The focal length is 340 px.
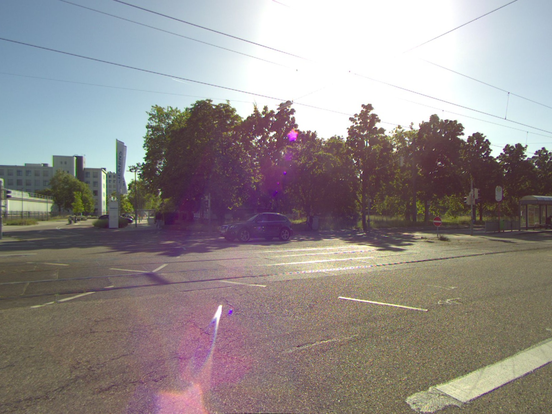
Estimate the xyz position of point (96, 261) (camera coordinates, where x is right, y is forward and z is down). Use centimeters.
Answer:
(-500, 929, 147)

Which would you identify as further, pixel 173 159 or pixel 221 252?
pixel 173 159

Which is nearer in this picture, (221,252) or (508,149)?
(221,252)

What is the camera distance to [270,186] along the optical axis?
3276 centimetres

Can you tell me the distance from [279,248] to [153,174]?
118 ft

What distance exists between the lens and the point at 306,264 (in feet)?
31.2

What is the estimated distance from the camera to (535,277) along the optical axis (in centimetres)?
825

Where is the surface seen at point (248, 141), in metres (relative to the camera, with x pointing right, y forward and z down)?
(-2.49, 30.03, -5.55)

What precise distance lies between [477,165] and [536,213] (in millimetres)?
18779

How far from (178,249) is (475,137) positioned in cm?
5370

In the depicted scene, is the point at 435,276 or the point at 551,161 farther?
the point at 551,161

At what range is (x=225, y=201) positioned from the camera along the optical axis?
3578 centimetres

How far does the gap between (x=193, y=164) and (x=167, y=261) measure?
22.5 meters

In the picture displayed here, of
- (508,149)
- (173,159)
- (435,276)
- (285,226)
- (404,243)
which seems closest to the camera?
(435,276)

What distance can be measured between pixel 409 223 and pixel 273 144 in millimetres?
19645

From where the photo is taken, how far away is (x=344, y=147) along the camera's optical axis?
3814 centimetres

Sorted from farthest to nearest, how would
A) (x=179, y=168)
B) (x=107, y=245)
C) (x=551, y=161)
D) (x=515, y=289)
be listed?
1. (x=551, y=161)
2. (x=179, y=168)
3. (x=107, y=245)
4. (x=515, y=289)

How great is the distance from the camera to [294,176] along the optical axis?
108ft

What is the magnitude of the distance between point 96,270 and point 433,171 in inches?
1702

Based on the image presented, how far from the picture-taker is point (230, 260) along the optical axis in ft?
32.5

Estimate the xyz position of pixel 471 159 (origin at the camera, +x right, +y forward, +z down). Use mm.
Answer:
(28512, 50440, -6630)

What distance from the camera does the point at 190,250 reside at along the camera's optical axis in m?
12.3

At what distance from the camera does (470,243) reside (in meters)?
16.5
